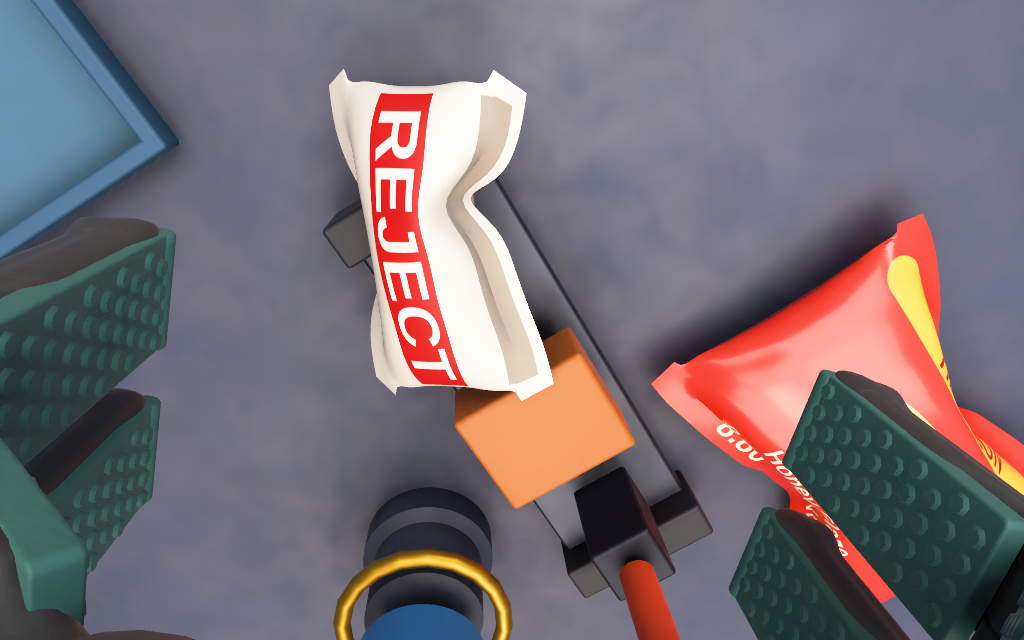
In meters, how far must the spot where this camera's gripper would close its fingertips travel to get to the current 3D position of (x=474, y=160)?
0.144

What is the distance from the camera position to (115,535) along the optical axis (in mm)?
113

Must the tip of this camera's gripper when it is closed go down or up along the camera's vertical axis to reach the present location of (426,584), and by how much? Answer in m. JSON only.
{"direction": "down", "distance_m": 0.101}

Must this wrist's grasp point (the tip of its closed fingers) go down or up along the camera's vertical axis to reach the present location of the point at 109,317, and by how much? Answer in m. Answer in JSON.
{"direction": "up", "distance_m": 0.020}

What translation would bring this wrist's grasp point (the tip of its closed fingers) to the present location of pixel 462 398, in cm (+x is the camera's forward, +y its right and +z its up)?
(17.6, -1.7, -1.4)

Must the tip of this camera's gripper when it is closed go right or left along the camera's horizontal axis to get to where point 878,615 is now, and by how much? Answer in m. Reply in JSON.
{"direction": "right", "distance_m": 0.063}

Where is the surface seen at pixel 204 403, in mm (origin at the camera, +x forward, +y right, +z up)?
(351, -154, -42)

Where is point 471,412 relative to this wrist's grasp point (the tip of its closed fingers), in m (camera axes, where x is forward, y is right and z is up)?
(0.159, -0.012, -0.018)

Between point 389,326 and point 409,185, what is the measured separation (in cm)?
5.9

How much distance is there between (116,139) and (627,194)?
0.228m

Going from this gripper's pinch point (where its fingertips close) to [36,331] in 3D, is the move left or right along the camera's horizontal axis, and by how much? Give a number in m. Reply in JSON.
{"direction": "left", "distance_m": 0.048}

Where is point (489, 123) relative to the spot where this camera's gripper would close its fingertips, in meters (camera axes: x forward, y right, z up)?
(0.118, -0.003, 0.089)

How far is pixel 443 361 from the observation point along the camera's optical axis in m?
0.271

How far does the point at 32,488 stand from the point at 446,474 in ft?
1.088

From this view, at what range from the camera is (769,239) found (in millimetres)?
341

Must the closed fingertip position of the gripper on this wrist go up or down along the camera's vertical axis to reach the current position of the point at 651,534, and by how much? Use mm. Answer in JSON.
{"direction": "down", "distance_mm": 75}

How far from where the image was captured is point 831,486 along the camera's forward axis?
11.8 centimetres

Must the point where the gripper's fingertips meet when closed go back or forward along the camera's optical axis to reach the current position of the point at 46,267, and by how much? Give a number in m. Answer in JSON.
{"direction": "back", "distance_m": 0.044}

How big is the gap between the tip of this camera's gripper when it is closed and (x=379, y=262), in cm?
14.5

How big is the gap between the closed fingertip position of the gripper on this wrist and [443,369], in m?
0.148
